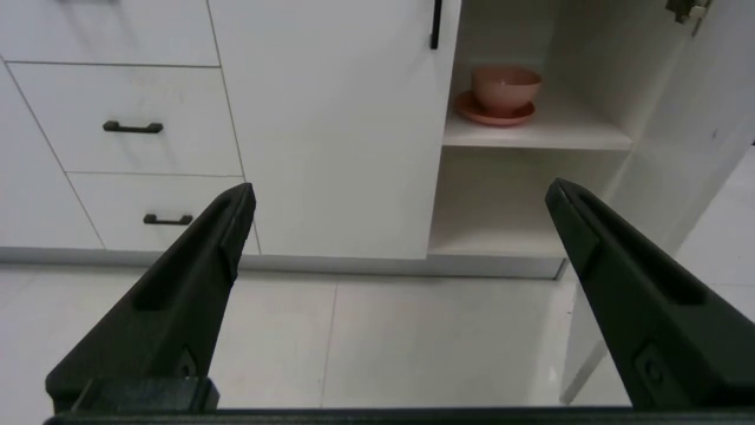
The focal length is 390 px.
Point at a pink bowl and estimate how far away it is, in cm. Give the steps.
Pixel: (499, 96)
Endpoints: (472, 89), (538, 89)
Span in the image = 538 - 472 = 66 px
Physical span ≈ 13.1 cm
Distance from the camera = focal length * physical span / span in the image = 390 * 13.1 / 66 = 77.4 cm
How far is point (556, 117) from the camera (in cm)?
83.4
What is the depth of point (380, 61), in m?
0.65
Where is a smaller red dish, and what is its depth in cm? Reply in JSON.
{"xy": [470, 110], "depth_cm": 82.2}
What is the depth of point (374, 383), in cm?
78.8
